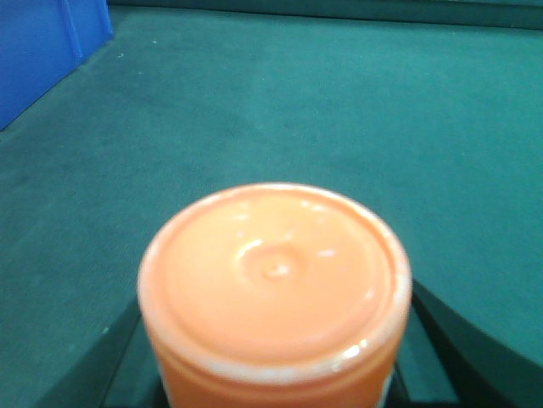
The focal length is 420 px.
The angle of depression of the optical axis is 42°.
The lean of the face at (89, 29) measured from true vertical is 7°.
